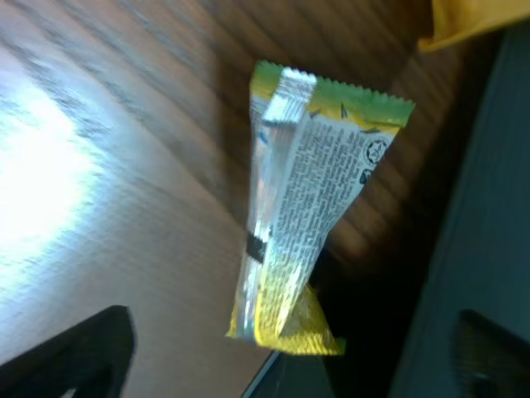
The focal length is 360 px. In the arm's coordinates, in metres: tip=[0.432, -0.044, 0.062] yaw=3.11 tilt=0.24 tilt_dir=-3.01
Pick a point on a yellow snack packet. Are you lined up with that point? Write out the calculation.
Yellow snack packet: at (327, 123)
Spot straight below the gripper: (259, 240)
Offset right in the picture ≈ 0.025 m
Offset up in the picture ≈ 0.044 m
Picture right, in the arm's axes = (cos(yaw), sin(yaw)) = (cos(3.11), sin(3.11)) = (-1.000, 0.032)
Picture up, in the arm's axes = (-sin(yaw), cos(yaw)) = (-0.032, -1.000)
Move = offset right × picture right + offset up × picture up = 0.025 × (-1.000, 0.032) + 0.044 × (-0.032, -1.000) = (-0.026, -0.043) m
New position = tip + move = (0.432, -0.044) + (-0.026, -0.043) = (0.406, -0.087) m
Distance to move = √((-0.026)² + (-0.043)²) = 0.050 m
Lined up (within 0.02 m)? 0.050 ≥ 0.02, so no
